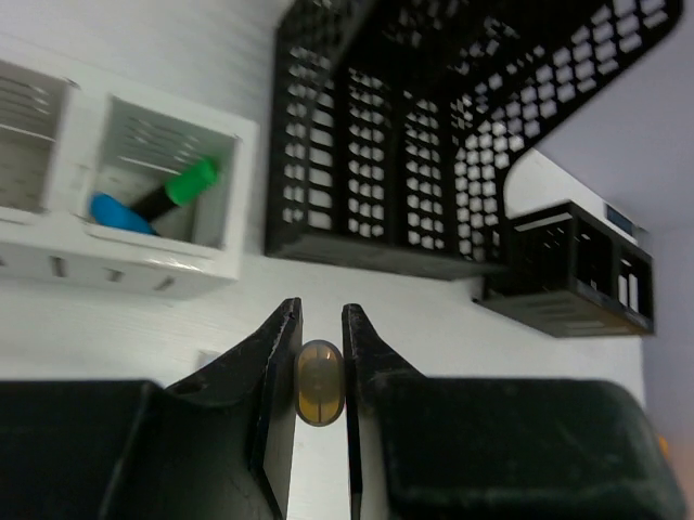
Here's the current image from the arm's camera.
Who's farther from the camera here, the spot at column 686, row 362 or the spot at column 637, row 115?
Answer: the spot at column 686, row 362
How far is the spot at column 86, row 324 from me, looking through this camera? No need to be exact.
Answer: around 0.32 m
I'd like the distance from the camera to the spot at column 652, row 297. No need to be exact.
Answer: around 0.53 m
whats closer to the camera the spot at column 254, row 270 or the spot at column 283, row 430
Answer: the spot at column 283, row 430
